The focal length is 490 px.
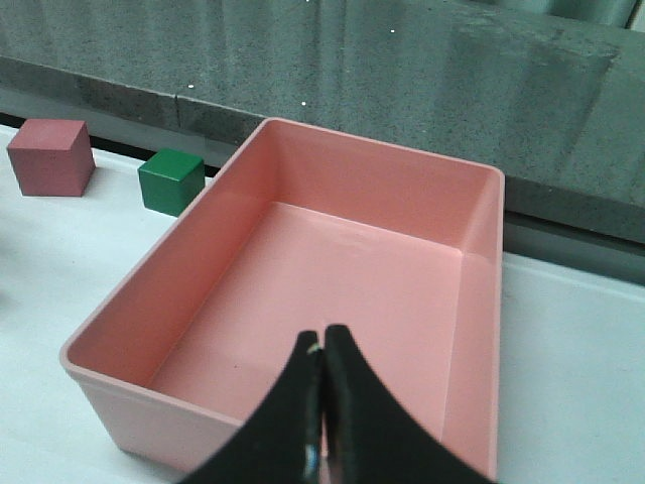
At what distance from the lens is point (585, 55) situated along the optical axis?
78.1cm

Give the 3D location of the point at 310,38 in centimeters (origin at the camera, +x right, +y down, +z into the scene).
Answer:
(-1.2, -27.4, 71.3)

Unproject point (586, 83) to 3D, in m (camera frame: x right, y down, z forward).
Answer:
(0.368, -0.203, 0.690)

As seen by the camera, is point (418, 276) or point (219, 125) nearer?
point (418, 276)

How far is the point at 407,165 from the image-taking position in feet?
1.602

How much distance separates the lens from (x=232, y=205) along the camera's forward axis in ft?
1.481

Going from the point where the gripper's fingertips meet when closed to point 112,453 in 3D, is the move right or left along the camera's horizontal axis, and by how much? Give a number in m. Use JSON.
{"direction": "left", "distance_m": 0.142}

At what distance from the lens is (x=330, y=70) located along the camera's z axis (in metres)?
0.635

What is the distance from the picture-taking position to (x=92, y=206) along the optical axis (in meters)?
0.531

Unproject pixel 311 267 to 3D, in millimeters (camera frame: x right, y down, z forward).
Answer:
(-7, 36, 484)

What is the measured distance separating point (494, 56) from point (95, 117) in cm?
55.4

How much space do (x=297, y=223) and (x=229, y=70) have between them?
214 mm

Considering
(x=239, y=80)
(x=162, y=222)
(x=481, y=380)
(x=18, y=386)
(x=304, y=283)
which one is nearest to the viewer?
(x=481, y=380)

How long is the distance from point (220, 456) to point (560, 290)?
0.501 m

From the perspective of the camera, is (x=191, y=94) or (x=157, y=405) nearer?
(x=157, y=405)

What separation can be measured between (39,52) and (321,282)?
42.9 centimetres

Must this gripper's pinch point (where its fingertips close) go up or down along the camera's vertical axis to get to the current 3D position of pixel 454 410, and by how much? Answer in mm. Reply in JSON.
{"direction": "down", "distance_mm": 96}

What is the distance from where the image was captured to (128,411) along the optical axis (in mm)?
287

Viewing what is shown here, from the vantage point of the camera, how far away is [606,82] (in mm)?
701

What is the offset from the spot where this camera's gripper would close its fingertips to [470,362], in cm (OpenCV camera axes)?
(10.4, 6.2, 23.9)

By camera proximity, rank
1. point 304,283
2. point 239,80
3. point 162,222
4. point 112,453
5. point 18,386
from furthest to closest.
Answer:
point 239,80
point 162,222
point 304,283
point 18,386
point 112,453

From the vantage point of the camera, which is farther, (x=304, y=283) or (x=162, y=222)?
(x=162, y=222)

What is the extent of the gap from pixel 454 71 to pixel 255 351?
478 millimetres

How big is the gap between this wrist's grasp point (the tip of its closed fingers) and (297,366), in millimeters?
25

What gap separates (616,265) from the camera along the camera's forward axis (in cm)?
51.4

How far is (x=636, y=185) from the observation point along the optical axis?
48.9cm

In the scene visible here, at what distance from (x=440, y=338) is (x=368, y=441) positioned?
1.255 ft
